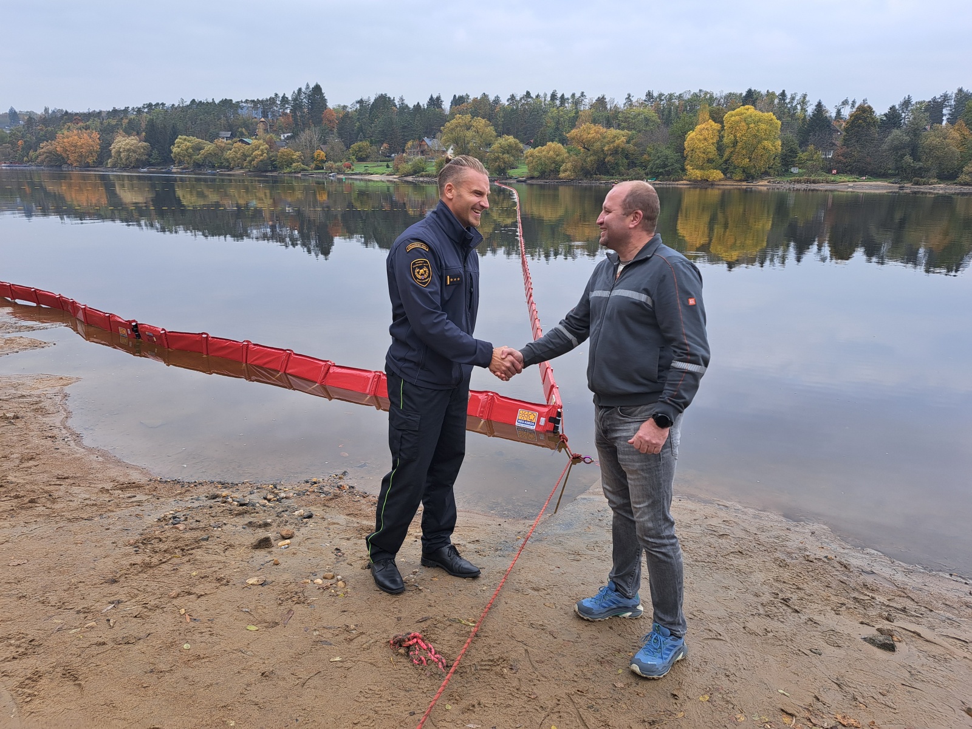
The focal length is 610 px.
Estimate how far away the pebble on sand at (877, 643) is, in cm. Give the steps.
Opposite edges: (862, 638), (896, 647)
True span ≈ 20.2 cm
Span in pixels = √((896 − 862)² + (647 − 638)²) = 35 px
Distance from the camera = focal length × true span ÷ span in pixels = 610 × 20.2 ÷ 35 = 352.1 cm
